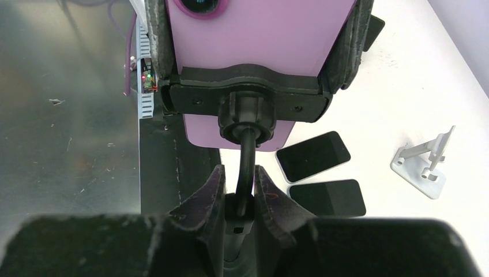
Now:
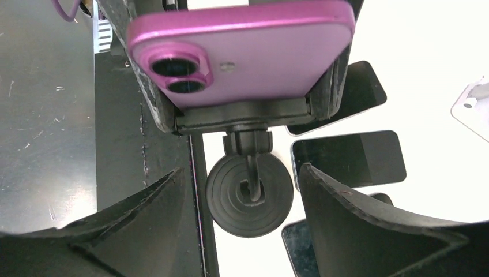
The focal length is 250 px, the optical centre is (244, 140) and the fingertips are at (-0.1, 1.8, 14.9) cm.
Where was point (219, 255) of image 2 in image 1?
out of view
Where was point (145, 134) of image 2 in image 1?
[180, 181]
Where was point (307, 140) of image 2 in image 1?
[299, 185]
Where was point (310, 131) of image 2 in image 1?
[301, 179]
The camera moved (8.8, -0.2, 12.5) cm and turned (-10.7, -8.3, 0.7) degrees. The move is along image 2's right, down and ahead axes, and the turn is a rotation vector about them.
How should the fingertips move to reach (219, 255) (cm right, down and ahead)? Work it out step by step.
Match in image 1: out of view, so can't triangulate
Estimated depth ≈ 31.2 cm
Right of the camera = (x − centre x) × depth ÷ focal length = (219 − 244) × 31.2 ÷ 250 = -3.1 cm
Down from the camera = (y − centre y) × depth ÷ focal length = (255 − 140) × 31.2 ÷ 250 = 14.4 cm
Offset = (right, down, depth) − fingertips = (-3.1, 14.4, 31.2) − (-0.1, 1.8, 14.9) = (-3.0, 12.6, 16.3) cm
Between the fingers? no
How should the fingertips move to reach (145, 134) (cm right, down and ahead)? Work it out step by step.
Match in image 1: (180, 181)
Lens distortion: small
Corrected for the turn = (180, 181) rotated by (10.7, 8.3, -0.7) degrees = (218, 134)
Shift in x = 218 − 145 = 73 px
Pixels from centre = 218 − 244 = -26 px
Depth = (focal length × move right − pixels from centre × move ahead) ÷ shift = (250 × 8.8 − (-26) × 12.5) ÷ 73 = (2200 − (-325)) ÷ 73 = 2525 ÷ 73 = 34.6 cm
Right of the camera = (x − centre x) × depth ÷ focal length = (145 − 244) × 34.6 ÷ 250 = -13.7 cm
Down from the camera = (y − centre y) × depth ÷ focal length = (134 − 140) × 34.6 ÷ 250 = -0.8 cm
Offset = (right, down, depth) − fingertips = (-13.7, -0.8, 34.6) − (-0.1, 1.8, 14.9) = (-13.6, -2.6, 19.7) cm
Between the fingers? no
